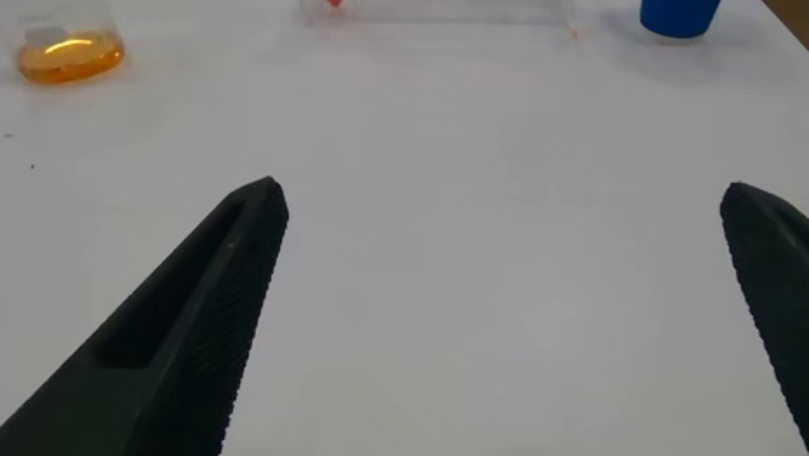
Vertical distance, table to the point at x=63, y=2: 6 centimetres
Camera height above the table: 23 centimetres
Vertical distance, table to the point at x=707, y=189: 0 centimetres
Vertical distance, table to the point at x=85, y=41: 3 centimetres
